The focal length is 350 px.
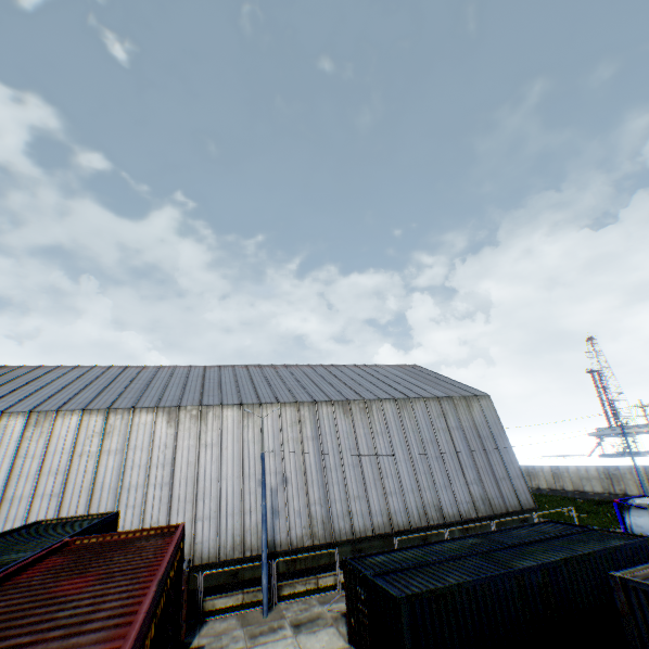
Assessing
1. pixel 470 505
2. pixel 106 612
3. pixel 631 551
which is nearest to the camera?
pixel 106 612

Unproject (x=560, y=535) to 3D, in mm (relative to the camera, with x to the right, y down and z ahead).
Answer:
(10962, 9880, 15944)

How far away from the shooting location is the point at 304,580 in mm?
20663

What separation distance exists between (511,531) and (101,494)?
2313 centimetres

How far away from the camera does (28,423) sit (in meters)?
21.8

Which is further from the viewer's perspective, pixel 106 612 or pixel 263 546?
pixel 263 546

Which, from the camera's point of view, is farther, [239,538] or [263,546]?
[239,538]

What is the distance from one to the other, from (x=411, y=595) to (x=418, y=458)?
56.7ft

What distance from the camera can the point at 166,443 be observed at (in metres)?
23.3

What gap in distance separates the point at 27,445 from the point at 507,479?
34.4m

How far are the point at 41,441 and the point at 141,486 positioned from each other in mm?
6720

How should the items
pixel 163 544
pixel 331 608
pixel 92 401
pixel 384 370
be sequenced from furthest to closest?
1. pixel 384 370
2. pixel 92 401
3. pixel 331 608
4. pixel 163 544

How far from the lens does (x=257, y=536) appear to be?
21658mm

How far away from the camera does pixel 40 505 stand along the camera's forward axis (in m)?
19.8

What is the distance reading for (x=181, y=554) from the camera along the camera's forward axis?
8544 millimetres

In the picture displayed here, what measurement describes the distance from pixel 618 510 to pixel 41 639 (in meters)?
30.5

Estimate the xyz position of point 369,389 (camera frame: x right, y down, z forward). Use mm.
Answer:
(4246, 6228, 32456)

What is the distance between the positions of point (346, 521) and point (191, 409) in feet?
43.6

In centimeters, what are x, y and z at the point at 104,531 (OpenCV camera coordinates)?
(-722, 687, 1147)

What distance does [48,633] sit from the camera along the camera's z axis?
3517 mm

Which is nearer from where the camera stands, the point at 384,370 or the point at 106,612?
the point at 106,612

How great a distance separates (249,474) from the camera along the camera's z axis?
23.5 metres

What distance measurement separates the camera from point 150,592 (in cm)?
410
